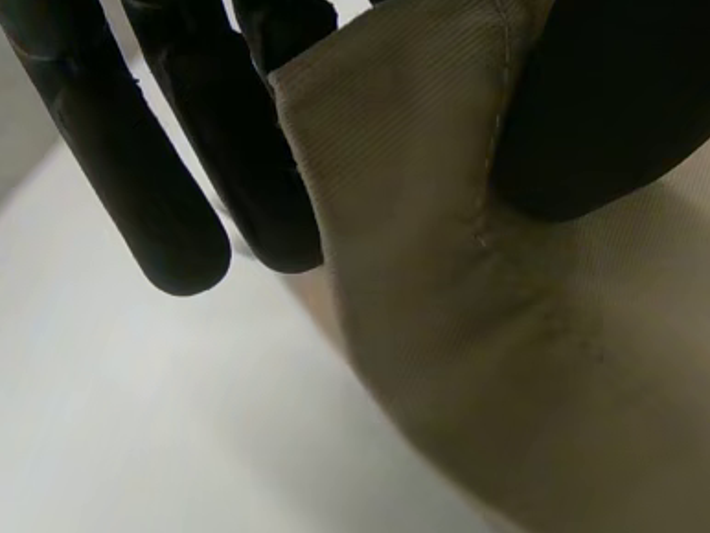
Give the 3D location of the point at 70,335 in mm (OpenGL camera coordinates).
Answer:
(-186, -45, -475)

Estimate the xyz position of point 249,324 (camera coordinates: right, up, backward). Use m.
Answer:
(-0.060, -0.033, -0.413)

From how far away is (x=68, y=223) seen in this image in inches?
22.19

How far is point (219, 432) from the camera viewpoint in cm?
37.0

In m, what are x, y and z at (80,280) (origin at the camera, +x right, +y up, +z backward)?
(-0.194, -0.010, -0.512)

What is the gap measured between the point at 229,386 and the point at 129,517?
81 mm

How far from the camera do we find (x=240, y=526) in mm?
328

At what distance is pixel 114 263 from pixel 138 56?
9.73 inches

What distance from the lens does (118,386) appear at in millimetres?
424

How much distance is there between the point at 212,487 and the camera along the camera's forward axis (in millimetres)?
349

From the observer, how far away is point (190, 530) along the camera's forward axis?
33.7 centimetres

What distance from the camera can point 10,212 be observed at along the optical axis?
24.11 inches

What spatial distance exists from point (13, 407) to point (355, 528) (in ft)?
0.848

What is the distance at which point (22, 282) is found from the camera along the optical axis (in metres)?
0.538

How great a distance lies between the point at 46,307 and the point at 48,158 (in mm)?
188

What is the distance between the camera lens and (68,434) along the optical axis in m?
0.413

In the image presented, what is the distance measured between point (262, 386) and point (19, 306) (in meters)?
0.241
